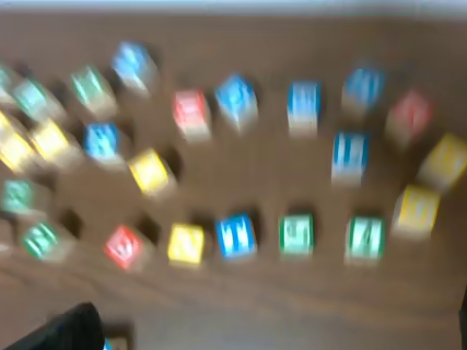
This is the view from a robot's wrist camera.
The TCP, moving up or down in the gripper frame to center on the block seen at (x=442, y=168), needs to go 43 mm down.
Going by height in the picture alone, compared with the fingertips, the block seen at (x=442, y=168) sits higher.
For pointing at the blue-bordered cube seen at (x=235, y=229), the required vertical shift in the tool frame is down.
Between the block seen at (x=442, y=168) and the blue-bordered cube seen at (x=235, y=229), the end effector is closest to the blue-bordered cube.
